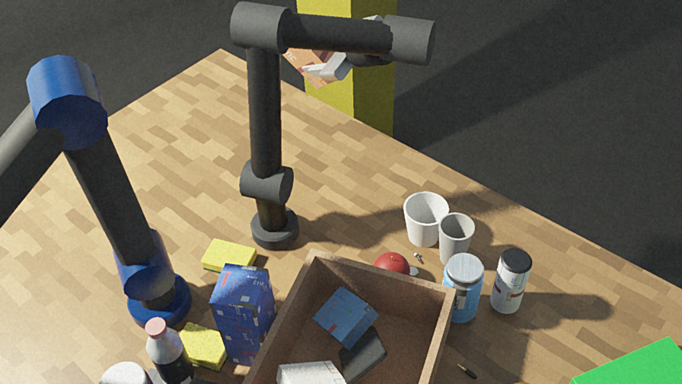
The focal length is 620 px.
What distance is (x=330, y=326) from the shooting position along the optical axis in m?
1.043

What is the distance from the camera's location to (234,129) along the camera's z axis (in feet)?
4.935

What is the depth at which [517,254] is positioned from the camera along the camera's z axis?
105.6cm

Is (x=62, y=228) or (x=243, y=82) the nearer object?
(x=62, y=228)

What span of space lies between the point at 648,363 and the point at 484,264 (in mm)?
326

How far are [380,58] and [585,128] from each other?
6.444 feet

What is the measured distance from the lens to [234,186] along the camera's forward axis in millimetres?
1375

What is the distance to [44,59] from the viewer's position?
807mm

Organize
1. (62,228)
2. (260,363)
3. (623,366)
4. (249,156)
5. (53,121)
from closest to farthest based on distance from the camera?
(53,121) < (260,363) < (623,366) < (62,228) < (249,156)

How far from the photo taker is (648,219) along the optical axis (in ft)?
7.764

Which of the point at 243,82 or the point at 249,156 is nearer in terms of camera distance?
the point at 249,156

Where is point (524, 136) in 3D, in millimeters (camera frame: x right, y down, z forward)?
(795, -240, 2704)

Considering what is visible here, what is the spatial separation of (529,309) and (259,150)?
1.859 ft

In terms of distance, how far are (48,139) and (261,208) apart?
47.6 cm

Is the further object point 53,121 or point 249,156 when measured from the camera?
point 249,156

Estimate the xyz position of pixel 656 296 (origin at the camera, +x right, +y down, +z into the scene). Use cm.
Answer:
(58.0, 19.1, 114.5)

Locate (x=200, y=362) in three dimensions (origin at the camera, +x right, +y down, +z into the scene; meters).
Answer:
(-0.240, 0.291, 1.066)

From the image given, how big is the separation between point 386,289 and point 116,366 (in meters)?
0.455

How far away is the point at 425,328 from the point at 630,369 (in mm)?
340

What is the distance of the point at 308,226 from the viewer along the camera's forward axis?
1.288m

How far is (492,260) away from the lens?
121.3 cm

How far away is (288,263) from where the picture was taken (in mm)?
1226

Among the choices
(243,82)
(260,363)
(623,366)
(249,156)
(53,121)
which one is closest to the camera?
(53,121)
